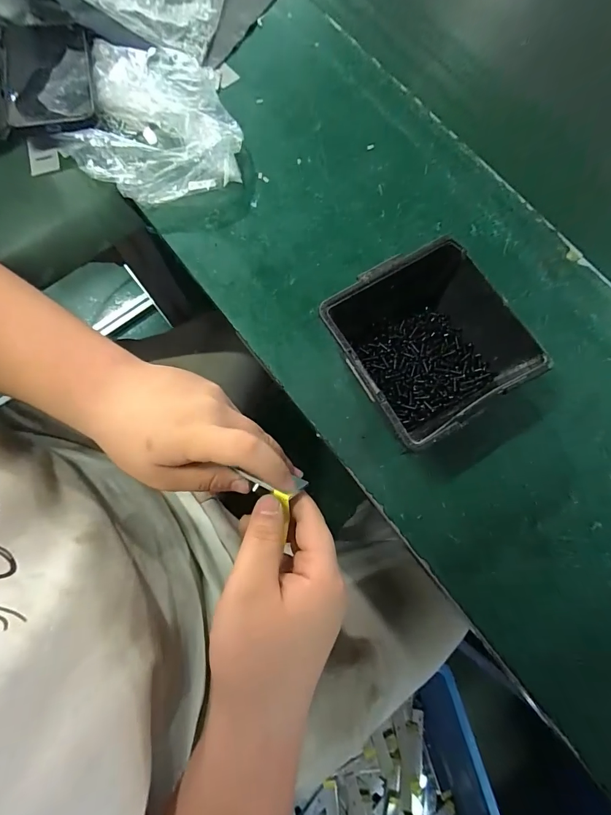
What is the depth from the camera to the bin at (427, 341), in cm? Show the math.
Edge pixels: (377, 266), (475, 414)
True size across the view ≈ 13.3 cm
Size in pixels = sqrt((475 - 377)^2 + (414 - 266)^2) = 178 px
Focal length ≈ 380 px
Distance = focal length * true size / size in pixels = 380 * 13.3 / 178 = 28.4 cm
